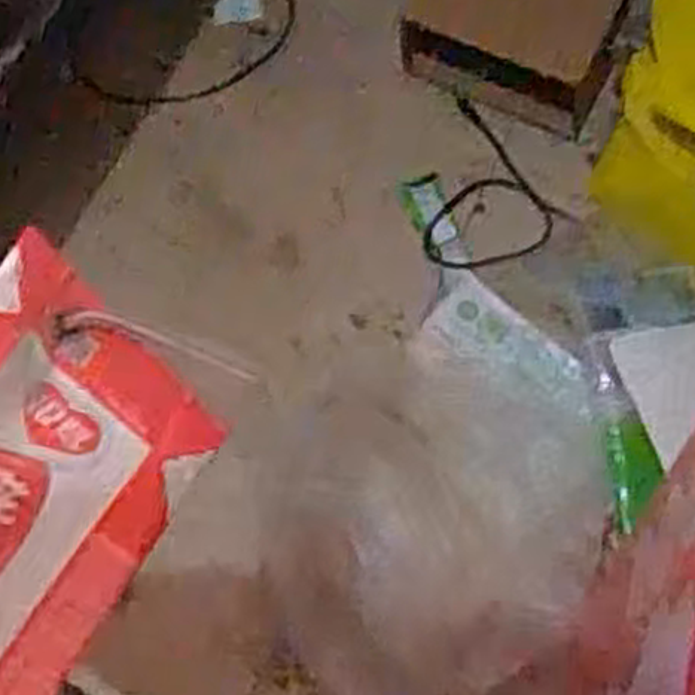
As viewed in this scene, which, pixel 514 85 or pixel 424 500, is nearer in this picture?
pixel 424 500

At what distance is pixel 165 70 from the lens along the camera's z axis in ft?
2.757

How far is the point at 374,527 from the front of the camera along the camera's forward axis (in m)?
0.672

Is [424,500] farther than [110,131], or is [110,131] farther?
[110,131]

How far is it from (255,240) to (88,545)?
0.475 m

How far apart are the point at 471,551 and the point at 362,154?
0.299m

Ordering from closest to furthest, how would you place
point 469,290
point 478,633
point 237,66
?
point 478,633 → point 469,290 → point 237,66

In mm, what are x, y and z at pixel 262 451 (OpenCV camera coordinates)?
(-49, 59, 690)

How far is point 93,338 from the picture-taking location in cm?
34.9

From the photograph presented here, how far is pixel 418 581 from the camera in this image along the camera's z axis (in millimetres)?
664

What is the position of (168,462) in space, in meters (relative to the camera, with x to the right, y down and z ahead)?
(-0.052, 0.033, 0.354)

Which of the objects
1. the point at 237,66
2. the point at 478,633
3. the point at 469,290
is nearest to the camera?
the point at 478,633

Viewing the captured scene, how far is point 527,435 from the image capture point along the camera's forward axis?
2.210 feet

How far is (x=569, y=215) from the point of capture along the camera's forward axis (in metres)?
0.769

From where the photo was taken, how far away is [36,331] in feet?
1.109

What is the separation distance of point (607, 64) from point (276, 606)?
415mm

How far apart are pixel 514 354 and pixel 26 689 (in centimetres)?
44.7

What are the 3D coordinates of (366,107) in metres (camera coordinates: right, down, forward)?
(0.014, -0.170, 0.843)

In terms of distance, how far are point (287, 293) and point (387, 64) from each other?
7.79 inches

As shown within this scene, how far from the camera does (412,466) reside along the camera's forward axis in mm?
680

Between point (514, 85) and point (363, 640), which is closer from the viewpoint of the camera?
point (363, 640)

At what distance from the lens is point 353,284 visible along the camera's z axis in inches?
30.35

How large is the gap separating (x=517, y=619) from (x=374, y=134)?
0.351m
